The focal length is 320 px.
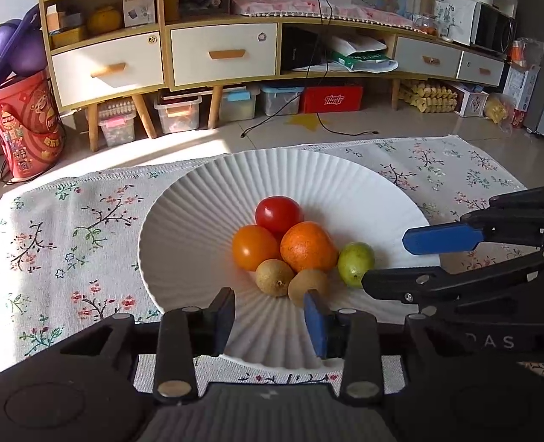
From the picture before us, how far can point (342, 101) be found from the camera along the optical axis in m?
1.254

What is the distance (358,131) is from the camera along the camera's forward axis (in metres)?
1.170

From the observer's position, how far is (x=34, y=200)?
25.6 cm

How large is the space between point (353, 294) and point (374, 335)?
116mm

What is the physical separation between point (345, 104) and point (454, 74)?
670mm

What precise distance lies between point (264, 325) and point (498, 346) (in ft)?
0.411

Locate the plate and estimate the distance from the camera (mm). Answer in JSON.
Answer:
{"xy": [202, 205], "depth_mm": 246}

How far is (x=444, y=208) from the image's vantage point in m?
0.311

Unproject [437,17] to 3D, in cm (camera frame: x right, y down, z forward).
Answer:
(85.4, -105.4, 123.2)

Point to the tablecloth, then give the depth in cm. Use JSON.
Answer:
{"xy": [65, 230], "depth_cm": 24.4}

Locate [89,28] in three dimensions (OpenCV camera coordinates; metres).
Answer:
(-0.609, -0.645, 0.788)

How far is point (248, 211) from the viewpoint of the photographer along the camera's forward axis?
0.260m

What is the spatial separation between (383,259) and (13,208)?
34.5cm

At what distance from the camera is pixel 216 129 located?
1.116 m

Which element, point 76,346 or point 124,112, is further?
point 124,112

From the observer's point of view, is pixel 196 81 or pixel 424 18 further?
pixel 424 18

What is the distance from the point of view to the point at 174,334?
0.084 metres

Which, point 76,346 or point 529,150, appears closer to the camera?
point 76,346

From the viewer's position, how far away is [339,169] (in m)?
0.278
